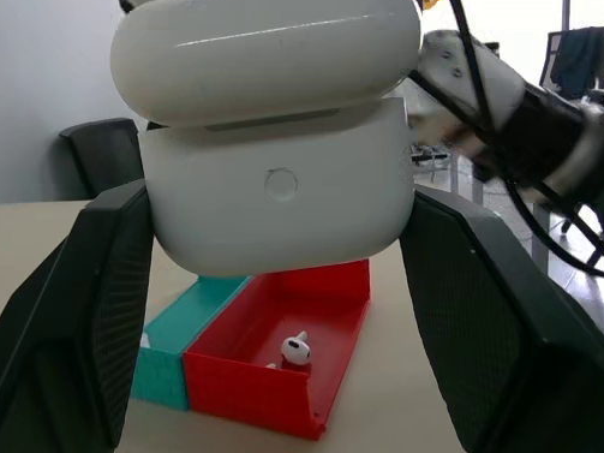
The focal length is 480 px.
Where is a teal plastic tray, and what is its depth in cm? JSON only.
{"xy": [157, 380], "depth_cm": 27.5}
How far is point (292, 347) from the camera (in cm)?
28.7
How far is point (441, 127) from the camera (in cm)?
27.0
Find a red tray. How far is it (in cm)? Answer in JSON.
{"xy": [308, 299], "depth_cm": 37.4}
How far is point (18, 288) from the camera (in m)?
0.067
